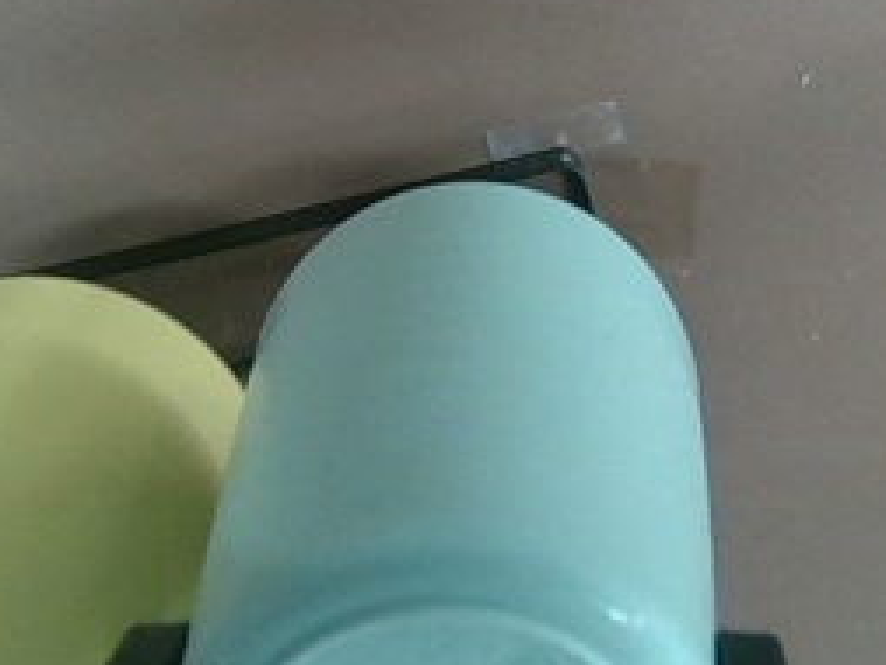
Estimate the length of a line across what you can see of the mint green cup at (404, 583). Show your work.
Real size ≈ 5.2 cm
Edge pixels: (206, 566), (712, 611)
Size in the image = √((712 - 206)² + (611 - 566)²) = 508 px
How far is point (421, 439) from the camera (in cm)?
14.3
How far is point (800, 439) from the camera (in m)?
0.33
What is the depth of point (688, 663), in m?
0.13
